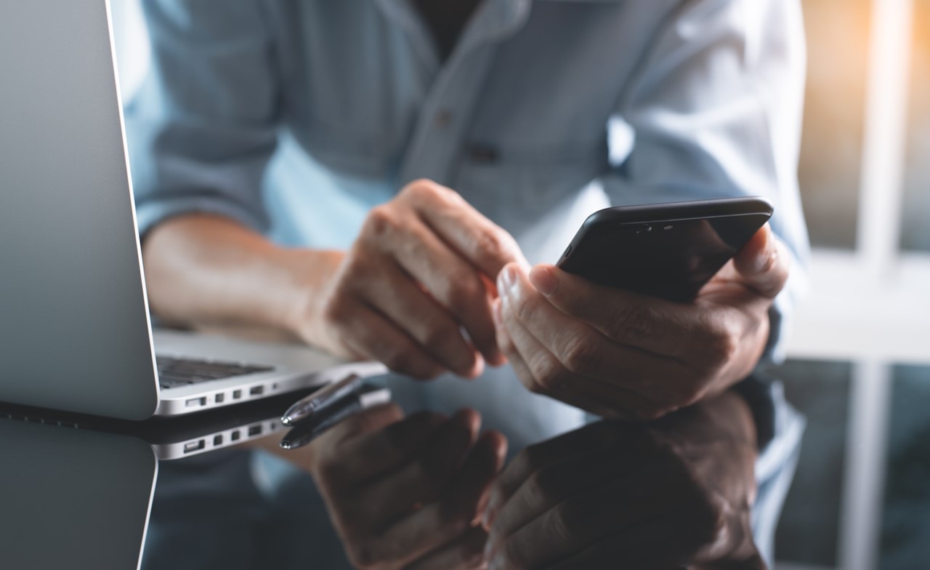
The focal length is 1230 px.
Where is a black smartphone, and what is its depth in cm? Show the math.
Position in the image: (663, 245)
Opposite edges: (557, 264), (771, 215)
Span in the image = sqrt((771 - 557)^2 + (264 - 215)^2) = 220 px
Physical span: about 7.8 cm
Distance from the camera = focal length * physical span / span in the image = 1230 * 7.8 / 220 = 43.6 cm
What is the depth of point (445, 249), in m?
0.53
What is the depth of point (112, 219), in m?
0.41
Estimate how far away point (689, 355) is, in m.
0.48
